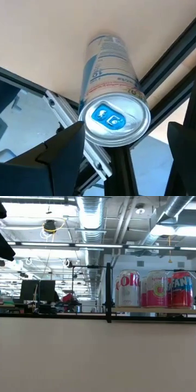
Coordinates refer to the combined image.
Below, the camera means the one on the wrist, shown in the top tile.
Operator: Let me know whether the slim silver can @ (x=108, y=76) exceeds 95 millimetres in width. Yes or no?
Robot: no
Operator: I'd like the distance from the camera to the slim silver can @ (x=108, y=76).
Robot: approx. 13 centimetres
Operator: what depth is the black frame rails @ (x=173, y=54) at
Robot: approx. 22 centimetres
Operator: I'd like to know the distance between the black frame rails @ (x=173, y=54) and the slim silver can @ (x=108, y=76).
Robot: approx. 13 centimetres
